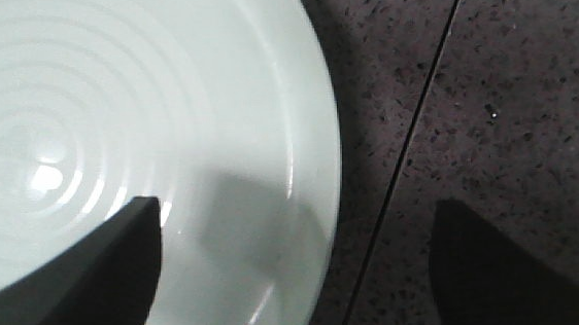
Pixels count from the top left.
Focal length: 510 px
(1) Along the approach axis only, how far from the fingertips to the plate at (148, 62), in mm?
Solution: about 54 millimeters
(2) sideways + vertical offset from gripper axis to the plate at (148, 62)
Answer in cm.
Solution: left: 4.5 centimeters and up: 2.6 centimeters
